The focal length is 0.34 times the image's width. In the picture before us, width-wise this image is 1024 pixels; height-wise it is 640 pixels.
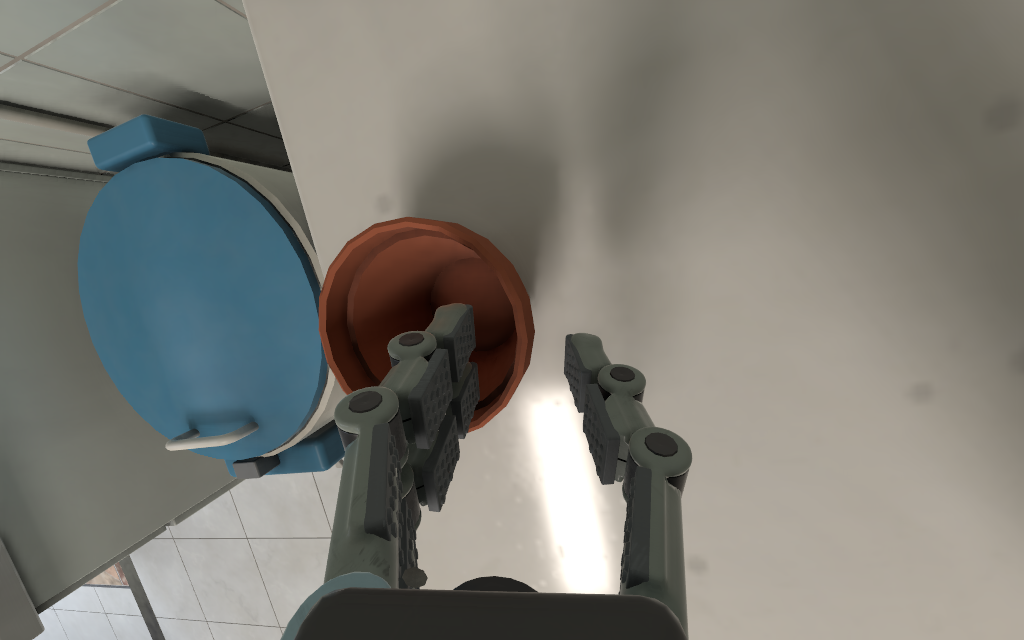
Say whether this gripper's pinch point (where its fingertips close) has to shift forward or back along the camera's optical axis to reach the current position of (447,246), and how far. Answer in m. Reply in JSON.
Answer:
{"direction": "forward", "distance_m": 0.050}

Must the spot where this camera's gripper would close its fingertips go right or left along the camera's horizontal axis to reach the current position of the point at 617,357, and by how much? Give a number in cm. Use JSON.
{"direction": "right", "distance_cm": 6.0}

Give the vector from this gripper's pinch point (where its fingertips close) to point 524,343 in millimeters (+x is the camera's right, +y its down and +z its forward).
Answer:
(2, -8, 7)

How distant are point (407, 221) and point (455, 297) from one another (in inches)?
3.52

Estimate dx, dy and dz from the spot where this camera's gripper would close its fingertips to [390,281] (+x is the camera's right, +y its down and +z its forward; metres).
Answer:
(-0.068, -0.038, 0.057)

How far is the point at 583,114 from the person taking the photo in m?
0.20

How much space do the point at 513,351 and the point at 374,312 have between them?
7.8 cm

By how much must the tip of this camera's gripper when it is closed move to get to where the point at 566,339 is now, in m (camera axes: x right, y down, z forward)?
(0.018, -0.010, 0.000)

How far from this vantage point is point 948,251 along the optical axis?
0.18 m

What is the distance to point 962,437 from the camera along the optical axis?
0.19 m

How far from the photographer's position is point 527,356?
6.28 inches

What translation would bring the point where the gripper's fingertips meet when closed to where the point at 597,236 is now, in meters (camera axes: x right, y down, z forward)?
(0.045, -0.065, 0.069)

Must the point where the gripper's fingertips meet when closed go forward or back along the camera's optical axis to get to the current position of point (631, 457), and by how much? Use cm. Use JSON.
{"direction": "back", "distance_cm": 5.0}

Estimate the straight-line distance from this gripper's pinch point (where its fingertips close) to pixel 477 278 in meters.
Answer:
0.10

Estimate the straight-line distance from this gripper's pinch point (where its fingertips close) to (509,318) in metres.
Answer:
0.09

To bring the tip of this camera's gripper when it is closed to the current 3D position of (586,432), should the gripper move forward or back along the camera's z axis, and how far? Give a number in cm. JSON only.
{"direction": "back", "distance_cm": 2.7}

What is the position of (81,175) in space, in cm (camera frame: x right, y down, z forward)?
(-67.6, -22.7, 59.0)

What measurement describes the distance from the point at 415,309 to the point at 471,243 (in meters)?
0.10

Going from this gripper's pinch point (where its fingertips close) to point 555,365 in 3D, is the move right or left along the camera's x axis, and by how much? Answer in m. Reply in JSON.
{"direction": "right", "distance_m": 0.024}

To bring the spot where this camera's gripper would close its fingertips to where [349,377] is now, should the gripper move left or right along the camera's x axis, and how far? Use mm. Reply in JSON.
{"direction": "left", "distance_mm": 82}
